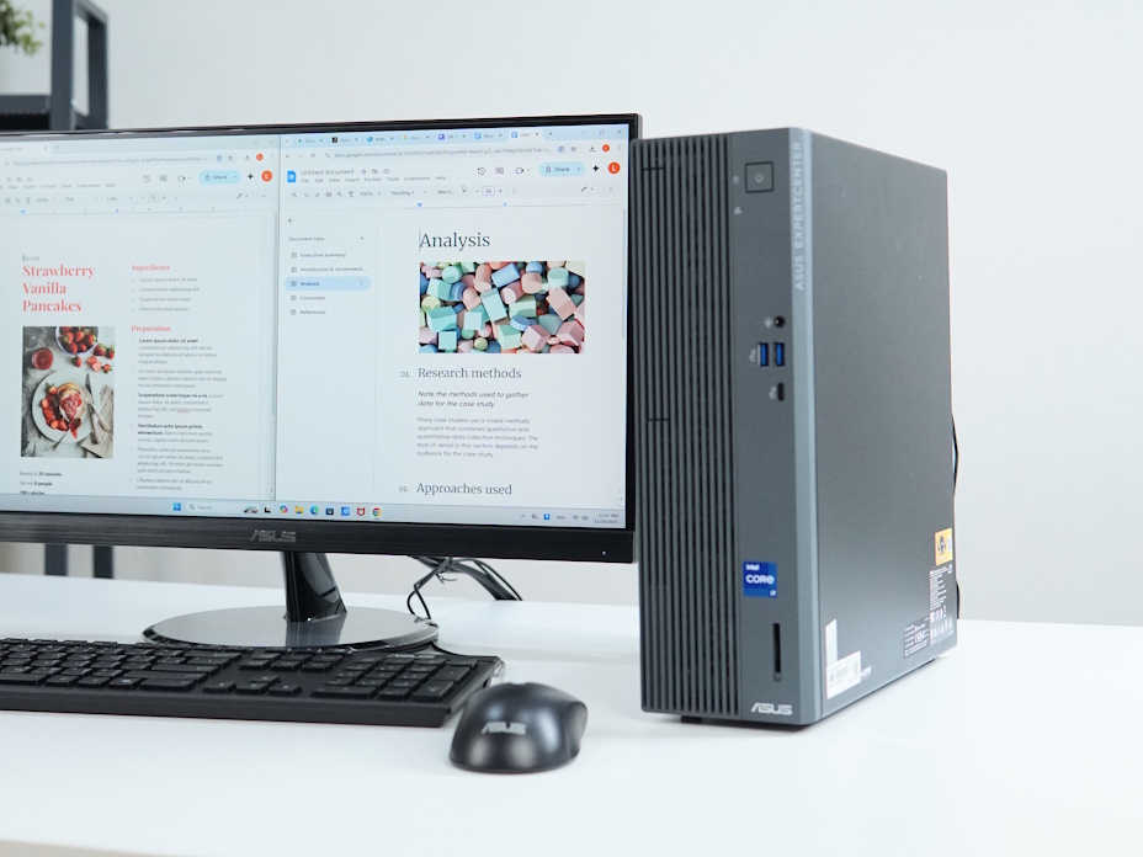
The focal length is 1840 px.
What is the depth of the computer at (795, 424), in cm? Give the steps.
Endpoints: (788, 128), (803, 724)
Actual size ≈ 35.1 cm
Size in the image = √((803 − 788)² + (724 − 128)²) = 596 px
Distance = focal length × actual size / size in the image = 1840 × 35.1 / 596 = 108.4 cm
